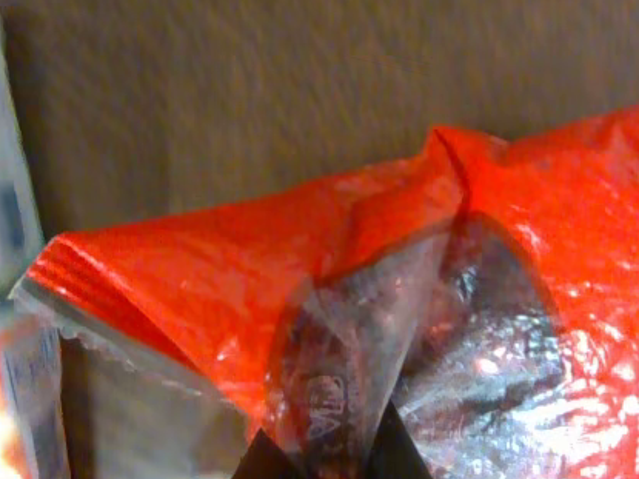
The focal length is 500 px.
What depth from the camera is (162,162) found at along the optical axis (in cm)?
10.9

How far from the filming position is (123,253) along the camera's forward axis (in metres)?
0.095

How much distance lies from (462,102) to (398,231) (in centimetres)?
3.6

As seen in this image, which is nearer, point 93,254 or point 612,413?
point 93,254

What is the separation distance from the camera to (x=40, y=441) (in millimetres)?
98

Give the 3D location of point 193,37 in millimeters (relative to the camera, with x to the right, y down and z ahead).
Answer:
(-27, -42, 105)

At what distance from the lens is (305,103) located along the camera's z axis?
0.110 meters

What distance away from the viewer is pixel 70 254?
3.69 inches

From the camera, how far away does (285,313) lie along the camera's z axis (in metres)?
0.093

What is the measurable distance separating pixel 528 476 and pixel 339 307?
0.067m

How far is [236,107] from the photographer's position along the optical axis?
0.356 ft

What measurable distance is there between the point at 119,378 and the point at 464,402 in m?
0.078

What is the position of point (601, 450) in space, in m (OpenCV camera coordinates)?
(0.068, 0.051, 0.119)

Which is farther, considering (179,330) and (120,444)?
(120,444)

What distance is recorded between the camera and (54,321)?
3.95 inches

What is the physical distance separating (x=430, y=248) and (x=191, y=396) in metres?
0.065

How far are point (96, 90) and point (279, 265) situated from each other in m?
0.053

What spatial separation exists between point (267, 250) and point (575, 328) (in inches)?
2.78

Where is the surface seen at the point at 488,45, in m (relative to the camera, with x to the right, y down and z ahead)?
(0.039, -0.045, 0.113)

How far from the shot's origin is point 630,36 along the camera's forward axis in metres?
0.117
